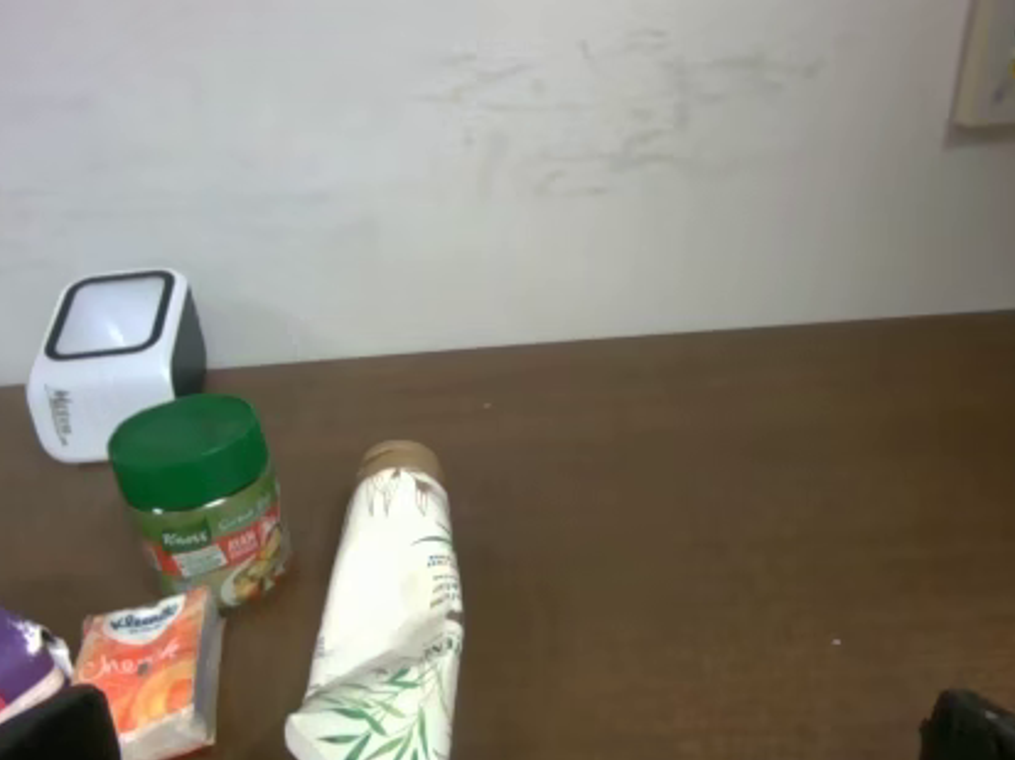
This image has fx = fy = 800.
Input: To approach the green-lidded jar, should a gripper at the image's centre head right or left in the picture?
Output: Left.
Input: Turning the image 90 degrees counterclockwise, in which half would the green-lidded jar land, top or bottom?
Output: Bottom.
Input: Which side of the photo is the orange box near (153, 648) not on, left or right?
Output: Right.
